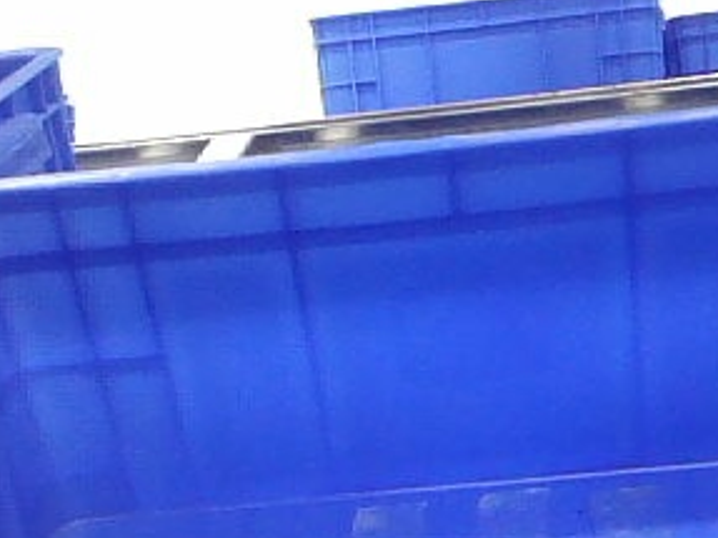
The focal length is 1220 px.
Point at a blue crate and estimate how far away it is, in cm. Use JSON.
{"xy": [569, 36], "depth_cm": 142.4}
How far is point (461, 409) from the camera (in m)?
0.527
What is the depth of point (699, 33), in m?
1.659
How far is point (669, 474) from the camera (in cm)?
53.4
